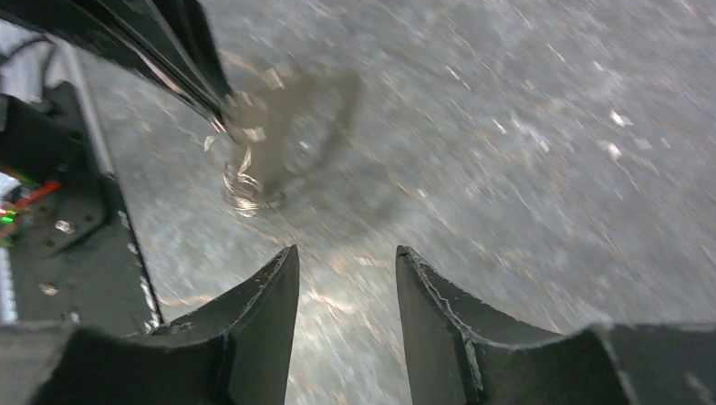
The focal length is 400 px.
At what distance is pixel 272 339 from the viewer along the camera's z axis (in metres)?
0.09

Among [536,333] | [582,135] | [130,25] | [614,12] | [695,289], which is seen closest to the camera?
[536,333]

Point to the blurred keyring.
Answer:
(243, 192)

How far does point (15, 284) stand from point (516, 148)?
42.3 cm

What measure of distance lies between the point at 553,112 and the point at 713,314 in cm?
15.2

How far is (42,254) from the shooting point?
12.99 inches

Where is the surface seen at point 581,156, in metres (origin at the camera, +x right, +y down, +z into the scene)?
(0.149, -0.031, 0.265)

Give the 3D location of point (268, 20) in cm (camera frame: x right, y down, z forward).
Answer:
(-8.8, -17.9, 38.9)

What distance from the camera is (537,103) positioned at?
288 mm

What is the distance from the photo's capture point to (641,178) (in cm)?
25.1

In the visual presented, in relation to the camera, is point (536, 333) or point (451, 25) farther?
point (451, 25)

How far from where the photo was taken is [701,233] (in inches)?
9.13

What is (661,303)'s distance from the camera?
0.22 metres

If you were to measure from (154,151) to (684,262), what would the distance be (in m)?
0.40

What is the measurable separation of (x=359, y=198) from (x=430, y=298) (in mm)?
201

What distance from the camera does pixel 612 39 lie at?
0.965 ft

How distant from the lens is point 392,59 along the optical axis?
1.096ft

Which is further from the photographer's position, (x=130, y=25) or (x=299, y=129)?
(x=299, y=129)
